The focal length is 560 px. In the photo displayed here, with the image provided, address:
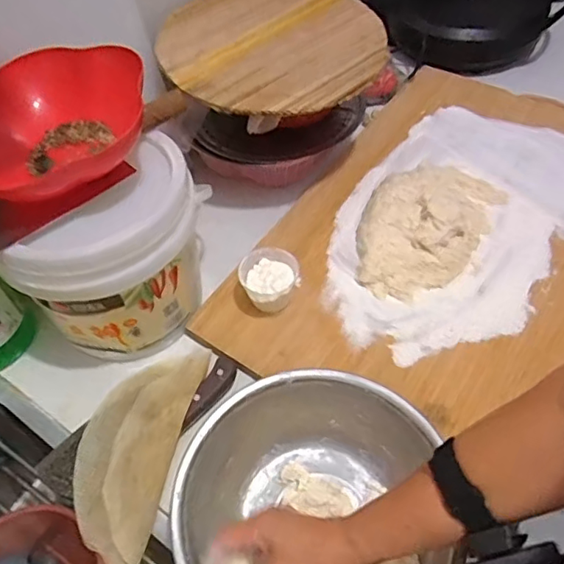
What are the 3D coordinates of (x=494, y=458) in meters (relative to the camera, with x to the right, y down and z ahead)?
(0.154, 0.128, 0.408)

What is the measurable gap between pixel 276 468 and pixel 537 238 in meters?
0.48

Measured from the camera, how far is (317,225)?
82.5cm

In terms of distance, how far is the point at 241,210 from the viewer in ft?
2.93

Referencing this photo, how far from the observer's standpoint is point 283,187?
35.96 inches

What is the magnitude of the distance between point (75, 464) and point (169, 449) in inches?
4.49

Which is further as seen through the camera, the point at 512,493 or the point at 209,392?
the point at 209,392

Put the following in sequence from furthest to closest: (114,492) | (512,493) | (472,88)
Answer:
1. (472,88)
2. (114,492)
3. (512,493)

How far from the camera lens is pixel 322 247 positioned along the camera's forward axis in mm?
796

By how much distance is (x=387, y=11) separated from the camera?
105.6cm

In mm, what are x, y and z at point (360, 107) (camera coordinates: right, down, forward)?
(125, -278, 889)

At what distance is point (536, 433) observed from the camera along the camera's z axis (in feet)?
1.32

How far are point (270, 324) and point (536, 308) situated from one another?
1.116 feet

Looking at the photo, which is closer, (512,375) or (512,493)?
(512,493)

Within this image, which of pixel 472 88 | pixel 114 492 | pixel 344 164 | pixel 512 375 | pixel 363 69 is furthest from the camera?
pixel 472 88

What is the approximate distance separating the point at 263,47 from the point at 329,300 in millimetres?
367

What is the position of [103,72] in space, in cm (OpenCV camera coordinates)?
(-20.6, -24.1, 63.5)

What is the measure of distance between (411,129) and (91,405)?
67.4cm

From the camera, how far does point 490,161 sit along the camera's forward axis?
34.75 inches

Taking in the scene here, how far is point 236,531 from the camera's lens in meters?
0.48

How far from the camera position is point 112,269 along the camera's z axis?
0.55 m

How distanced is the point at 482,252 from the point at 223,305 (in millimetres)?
367

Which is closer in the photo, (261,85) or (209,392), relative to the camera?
(209,392)
